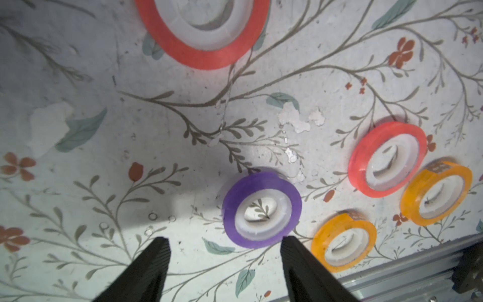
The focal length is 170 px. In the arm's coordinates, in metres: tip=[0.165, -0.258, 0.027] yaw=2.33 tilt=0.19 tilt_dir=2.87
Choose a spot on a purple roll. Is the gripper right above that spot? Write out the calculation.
Purple roll: pixel (262, 209)
Spot straight below the gripper: (225, 220)
Gap right in the image ~ 0.025 m
Gap up in the image ~ 0.003 m
Image right, in the arm's axes = (cos(yaw), sin(yaw)) = (cos(2.33), sin(2.33)) = (-0.688, 0.725)
Image up, in the arm's axes = (-sin(yaw), cos(yaw)) = (-0.725, -0.688)
Move = gap right * image right + gap up * image up = 0.025 * (-0.688, 0.725) + 0.003 * (-0.725, -0.688) = (-0.019, 0.016) m
Goal = tip + move = (0.165, -0.258) + (-0.019, 0.016) = (0.146, -0.242) m
Length of the move = sqrt((-0.019)**2 + 0.016**2) = 0.025 m
Lined up (within 0.02 m)? 0.025 >= 0.02, so no
